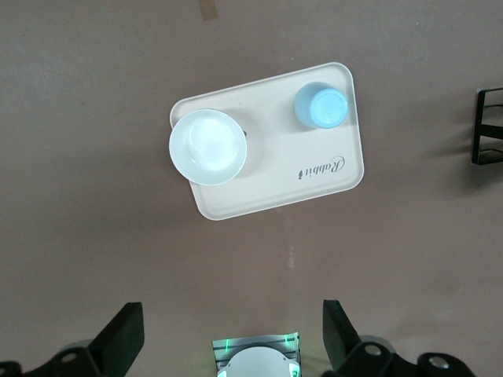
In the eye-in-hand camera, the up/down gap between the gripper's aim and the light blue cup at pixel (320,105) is 6.3 in up.
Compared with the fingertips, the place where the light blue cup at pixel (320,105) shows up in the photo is higher.
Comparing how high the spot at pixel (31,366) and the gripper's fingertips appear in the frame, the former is lower.
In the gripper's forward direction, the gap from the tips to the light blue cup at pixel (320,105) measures 10.8 in.
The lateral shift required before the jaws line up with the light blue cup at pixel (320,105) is 4.0 in to the right.
